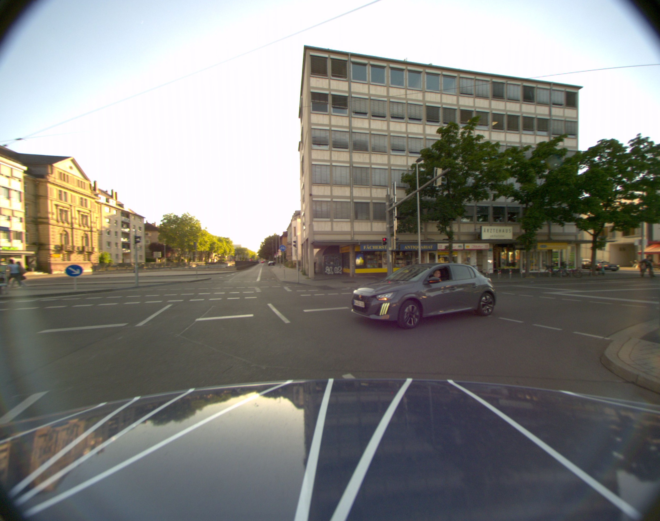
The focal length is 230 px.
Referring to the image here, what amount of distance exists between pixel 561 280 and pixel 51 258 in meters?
69.0

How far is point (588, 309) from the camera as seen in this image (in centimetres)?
752

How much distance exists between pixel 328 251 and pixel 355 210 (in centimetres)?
578

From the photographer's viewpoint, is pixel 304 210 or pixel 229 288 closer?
pixel 229 288

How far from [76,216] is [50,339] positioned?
193ft

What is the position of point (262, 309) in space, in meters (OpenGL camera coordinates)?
(-2.42, -1.63, -8.14)

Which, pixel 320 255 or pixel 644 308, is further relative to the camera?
pixel 320 255

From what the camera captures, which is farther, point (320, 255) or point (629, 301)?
point (320, 255)

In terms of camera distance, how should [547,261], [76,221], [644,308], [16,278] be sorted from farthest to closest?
[76,221], [547,261], [16,278], [644,308]

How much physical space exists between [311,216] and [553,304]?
15.9 m

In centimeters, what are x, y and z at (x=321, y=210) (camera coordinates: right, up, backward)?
(-83, 452, -1971)

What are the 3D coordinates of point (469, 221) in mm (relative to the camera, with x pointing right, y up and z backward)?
(13962, 4160, -23468)

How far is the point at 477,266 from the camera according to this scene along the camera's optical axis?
2450cm

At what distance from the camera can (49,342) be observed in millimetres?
4954

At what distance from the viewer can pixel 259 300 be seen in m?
10.2

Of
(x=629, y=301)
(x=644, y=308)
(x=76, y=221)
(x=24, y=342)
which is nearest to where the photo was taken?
(x=24, y=342)

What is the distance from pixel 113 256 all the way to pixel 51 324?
6843cm

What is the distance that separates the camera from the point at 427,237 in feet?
71.3

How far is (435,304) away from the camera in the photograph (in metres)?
5.31

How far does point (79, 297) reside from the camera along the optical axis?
1080cm

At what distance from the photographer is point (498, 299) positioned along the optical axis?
6.18 metres

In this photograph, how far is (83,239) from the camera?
150 ft

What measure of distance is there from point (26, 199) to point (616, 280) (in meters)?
70.7
